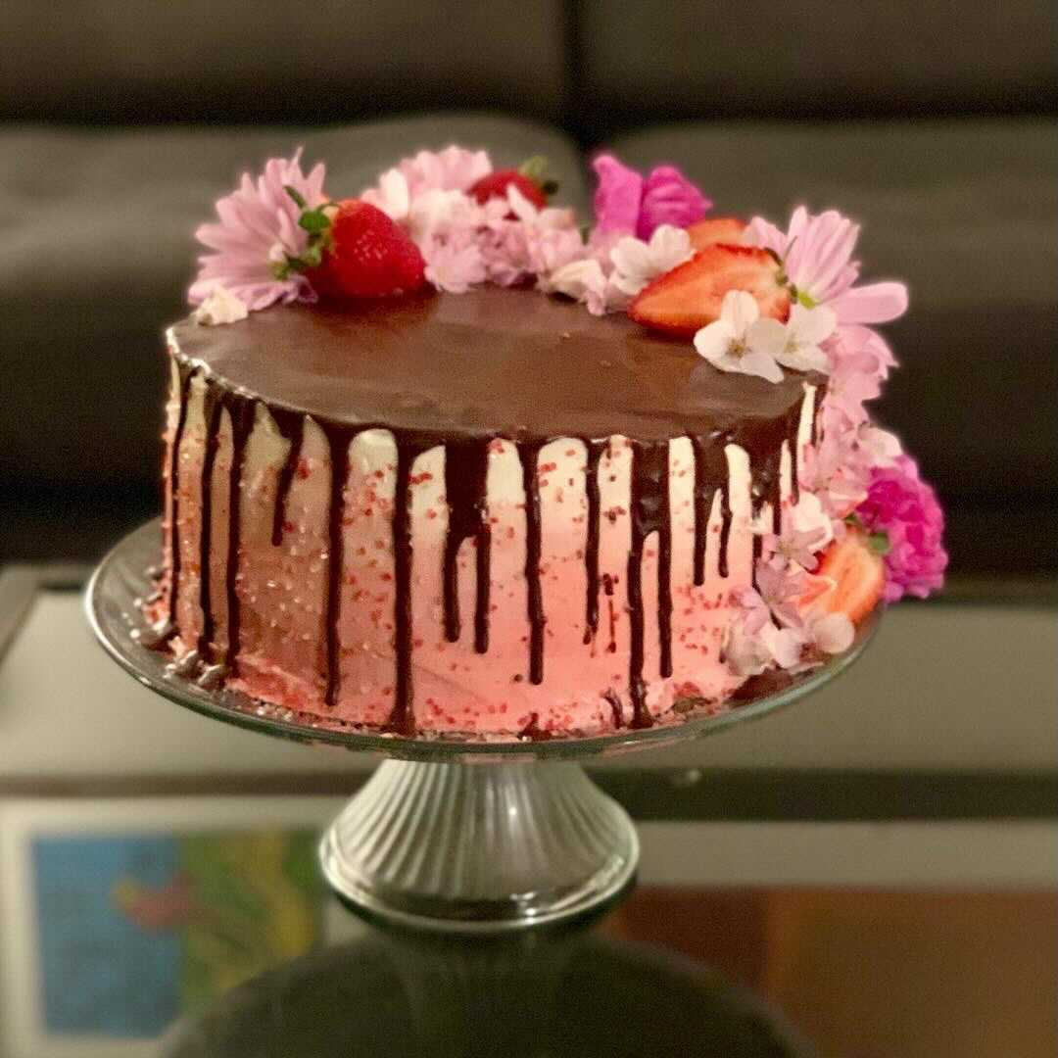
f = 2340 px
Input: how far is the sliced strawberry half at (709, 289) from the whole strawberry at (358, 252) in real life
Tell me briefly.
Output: roughly 11.6 cm
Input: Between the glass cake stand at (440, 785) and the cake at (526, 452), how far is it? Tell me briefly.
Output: Around 15.3 cm.
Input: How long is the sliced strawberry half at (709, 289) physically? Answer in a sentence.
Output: That's around 4.9 cm.
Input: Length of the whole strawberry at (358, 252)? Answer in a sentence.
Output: I'd put the whole strawberry at (358, 252) at 4.4 cm.
